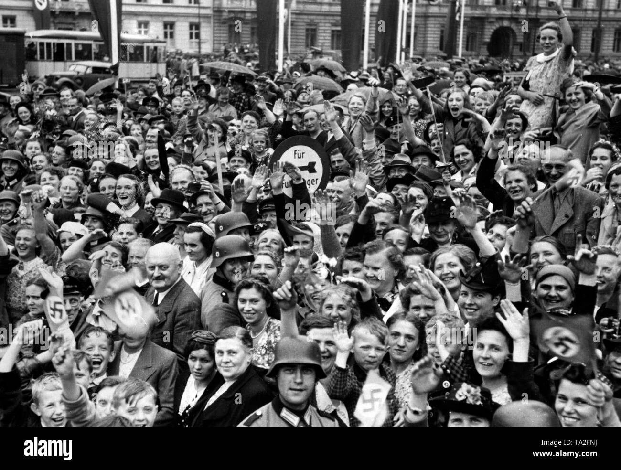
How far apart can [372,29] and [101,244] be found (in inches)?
2129

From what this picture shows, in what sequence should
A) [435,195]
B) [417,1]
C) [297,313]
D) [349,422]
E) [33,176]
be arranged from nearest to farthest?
[349,422]
[297,313]
[435,195]
[33,176]
[417,1]

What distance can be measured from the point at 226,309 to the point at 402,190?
9.23 feet

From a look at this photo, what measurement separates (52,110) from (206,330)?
10198mm

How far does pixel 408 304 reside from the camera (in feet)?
20.0

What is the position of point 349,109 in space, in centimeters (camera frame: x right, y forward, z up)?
(46, 1166, 147)

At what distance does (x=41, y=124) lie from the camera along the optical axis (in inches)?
582

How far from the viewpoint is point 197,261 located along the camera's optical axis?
24.5 ft

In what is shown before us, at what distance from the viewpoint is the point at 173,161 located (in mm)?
11023

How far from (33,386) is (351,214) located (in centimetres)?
316

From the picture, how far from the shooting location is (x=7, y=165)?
11.2 metres

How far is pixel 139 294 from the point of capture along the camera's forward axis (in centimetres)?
588

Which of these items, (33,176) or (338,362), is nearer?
(338,362)

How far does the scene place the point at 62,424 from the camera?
17.3 feet

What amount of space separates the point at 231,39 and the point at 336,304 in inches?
2440

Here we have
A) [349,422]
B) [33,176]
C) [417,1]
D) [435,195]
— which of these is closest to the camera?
[349,422]

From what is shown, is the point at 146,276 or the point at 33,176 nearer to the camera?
the point at 146,276

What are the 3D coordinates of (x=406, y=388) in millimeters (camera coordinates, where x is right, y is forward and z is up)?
(506, 5285, -811)

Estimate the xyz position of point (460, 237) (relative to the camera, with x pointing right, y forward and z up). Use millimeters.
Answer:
(1100, 7332, -16)

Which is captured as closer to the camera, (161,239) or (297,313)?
(297,313)

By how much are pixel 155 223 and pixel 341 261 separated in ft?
9.09

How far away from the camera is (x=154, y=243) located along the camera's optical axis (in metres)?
8.05
